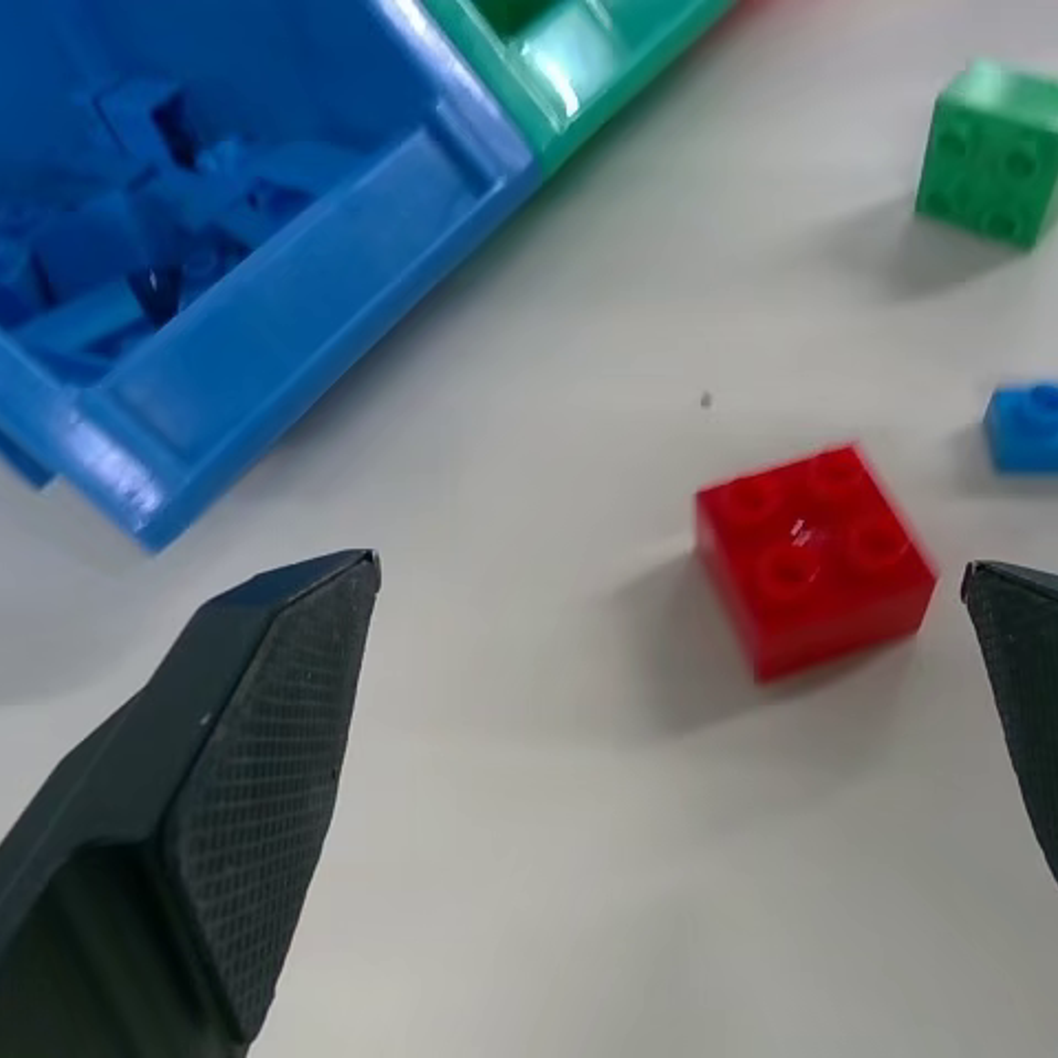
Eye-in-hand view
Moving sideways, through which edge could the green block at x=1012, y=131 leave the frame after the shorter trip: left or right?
right
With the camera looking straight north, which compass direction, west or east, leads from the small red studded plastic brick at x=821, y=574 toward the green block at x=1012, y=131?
east
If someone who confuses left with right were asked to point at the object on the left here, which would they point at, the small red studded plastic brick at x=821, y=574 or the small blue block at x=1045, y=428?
the small blue block
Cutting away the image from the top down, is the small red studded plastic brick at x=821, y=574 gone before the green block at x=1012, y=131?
no
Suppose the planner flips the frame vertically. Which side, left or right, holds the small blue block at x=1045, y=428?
right
